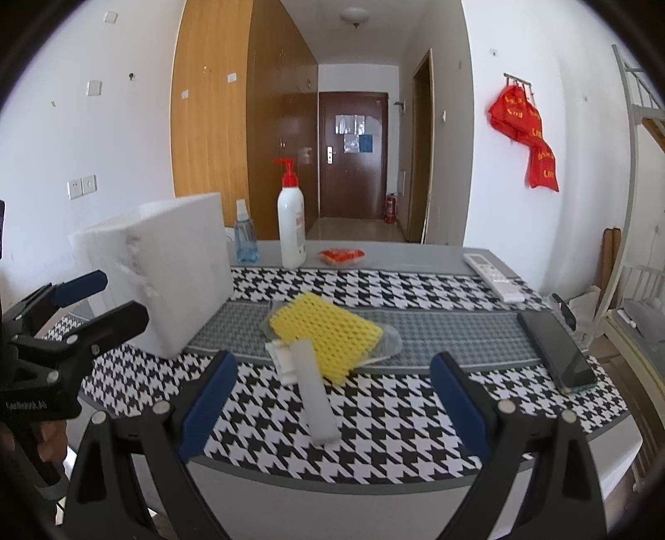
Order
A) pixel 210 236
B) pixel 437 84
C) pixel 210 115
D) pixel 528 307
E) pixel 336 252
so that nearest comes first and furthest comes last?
pixel 210 236 → pixel 528 307 → pixel 336 252 → pixel 210 115 → pixel 437 84

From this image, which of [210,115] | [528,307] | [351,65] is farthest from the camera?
[351,65]

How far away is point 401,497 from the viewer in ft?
0.42

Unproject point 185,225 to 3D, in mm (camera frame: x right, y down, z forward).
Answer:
(-170, -66, 254)

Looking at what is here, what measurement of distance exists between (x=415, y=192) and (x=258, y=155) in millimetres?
1812

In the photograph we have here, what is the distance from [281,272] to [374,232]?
9.760 feet

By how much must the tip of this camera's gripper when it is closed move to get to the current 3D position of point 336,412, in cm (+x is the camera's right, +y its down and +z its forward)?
(0.1, 7.7, 7.4)

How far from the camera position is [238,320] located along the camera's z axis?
0.33 metres

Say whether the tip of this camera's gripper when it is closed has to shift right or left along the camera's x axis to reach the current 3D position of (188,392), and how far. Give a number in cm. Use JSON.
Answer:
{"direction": "left", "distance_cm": 5.3}

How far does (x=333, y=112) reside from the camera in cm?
318.7

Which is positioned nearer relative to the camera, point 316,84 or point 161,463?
point 161,463

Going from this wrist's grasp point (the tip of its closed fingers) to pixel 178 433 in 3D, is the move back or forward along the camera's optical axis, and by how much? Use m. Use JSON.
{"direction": "back", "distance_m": 0.073}

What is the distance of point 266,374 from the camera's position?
24.3cm

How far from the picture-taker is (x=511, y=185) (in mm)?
1102

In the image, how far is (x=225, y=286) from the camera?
36.0cm

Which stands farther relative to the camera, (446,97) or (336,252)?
(446,97)

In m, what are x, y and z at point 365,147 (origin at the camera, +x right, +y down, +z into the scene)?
(0.483, -2.022, 3.402)

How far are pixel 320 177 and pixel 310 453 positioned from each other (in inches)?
154.62

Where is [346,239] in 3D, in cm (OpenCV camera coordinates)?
(16.4, -52.3, 302.4)

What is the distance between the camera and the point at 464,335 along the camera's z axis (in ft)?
0.95

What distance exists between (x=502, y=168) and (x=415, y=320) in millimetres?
1306

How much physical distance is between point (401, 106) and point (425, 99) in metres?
0.99

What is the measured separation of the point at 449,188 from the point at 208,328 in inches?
65.84

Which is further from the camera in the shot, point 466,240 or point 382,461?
point 466,240

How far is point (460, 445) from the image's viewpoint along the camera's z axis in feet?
0.52

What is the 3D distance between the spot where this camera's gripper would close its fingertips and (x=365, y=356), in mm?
134

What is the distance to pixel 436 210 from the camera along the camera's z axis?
1.79m
